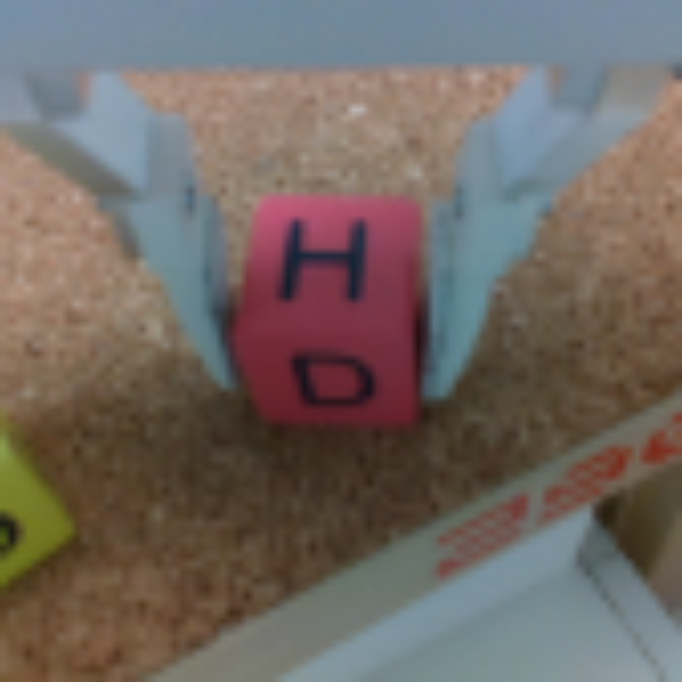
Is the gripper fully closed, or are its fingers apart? Open, with its fingers apart
How far off is the point at [612, 637] from whoever took this picture? Roughly is fine. Measured from the camera, the point at [612, 637] is 10 in away.
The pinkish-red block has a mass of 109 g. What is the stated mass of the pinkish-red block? 109 g
How much deeper does the point at [629, 393] sit in the image than the yellow-green block near [20, 507]? Roughly is fine. Relative to the camera, the point at [629, 393] is deeper than the yellow-green block near [20, 507] by 1 in.
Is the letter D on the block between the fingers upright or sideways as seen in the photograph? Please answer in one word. Upright
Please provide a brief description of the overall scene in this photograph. A pinkish-red block marked with dark letters sits between two pale gripper fingers above a speckled, cork-like brown surface. Part of a yellow-green block is visible at the left edge. At the lower right there is a pale, box-like object with red markings along its edge.
I wonder if the point at [653, 491] is further away from the camera than the pink block near [328, 312]. True or false? true
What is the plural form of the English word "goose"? Geese
